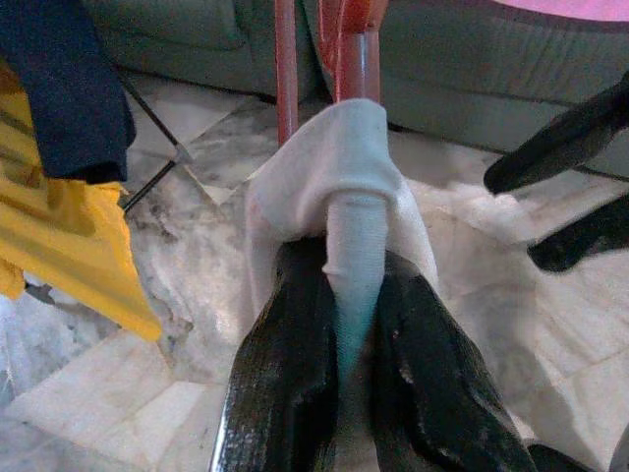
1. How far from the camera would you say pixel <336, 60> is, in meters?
Close to 0.085 m.
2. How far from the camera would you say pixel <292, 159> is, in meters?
Close to 0.081 m.
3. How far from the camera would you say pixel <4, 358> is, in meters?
Close to 0.916 m.
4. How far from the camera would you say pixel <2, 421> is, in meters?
Close to 0.832 m.
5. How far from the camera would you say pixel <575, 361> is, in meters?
Close to 0.757 m.
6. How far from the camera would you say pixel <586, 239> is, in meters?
Close to 0.161 m.
